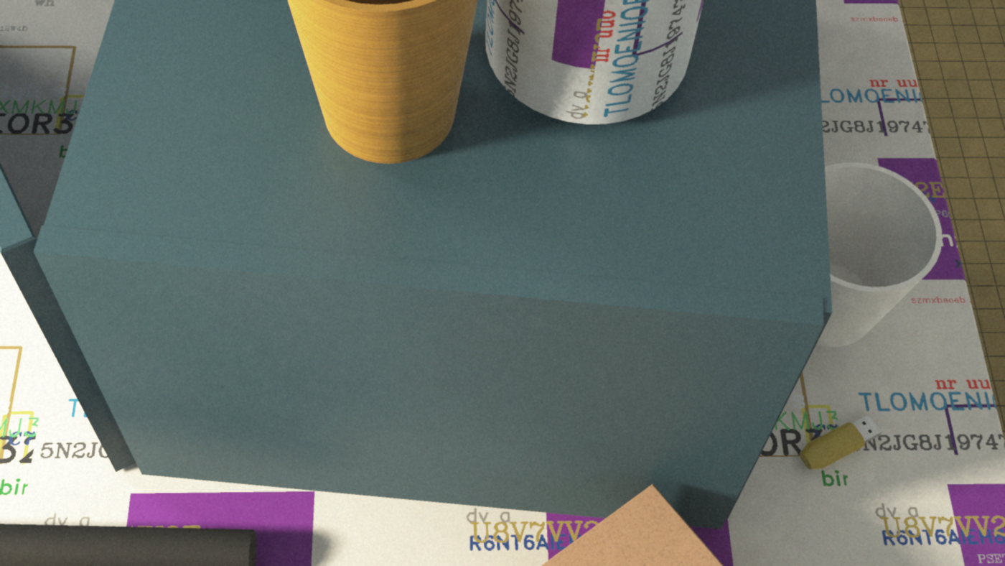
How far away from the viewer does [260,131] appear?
0.537 metres

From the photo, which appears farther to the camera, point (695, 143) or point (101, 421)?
point (101, 421)

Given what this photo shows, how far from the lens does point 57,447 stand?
69.2cm

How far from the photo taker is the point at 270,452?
647 mm

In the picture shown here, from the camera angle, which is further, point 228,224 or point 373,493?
point 373,493

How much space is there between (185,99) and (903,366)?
16.47 inches

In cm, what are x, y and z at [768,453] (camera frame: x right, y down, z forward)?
(14.1, 9.0, 70.6)

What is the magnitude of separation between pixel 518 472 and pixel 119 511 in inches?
8.10

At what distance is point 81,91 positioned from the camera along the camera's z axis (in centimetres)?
81.3

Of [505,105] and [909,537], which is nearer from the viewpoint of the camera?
[505,105]

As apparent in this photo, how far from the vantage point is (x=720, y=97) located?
21.89 inches

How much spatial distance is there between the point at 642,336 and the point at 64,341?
0.247 m

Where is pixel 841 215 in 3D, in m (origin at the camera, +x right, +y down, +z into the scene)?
(0.187, -0.037, 0.735)

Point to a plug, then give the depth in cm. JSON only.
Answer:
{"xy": [839, 442], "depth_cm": 70.1}

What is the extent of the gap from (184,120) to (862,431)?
38.9 centimetres

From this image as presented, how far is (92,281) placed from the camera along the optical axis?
519 millimetres

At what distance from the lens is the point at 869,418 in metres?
0.712

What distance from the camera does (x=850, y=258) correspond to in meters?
0.757
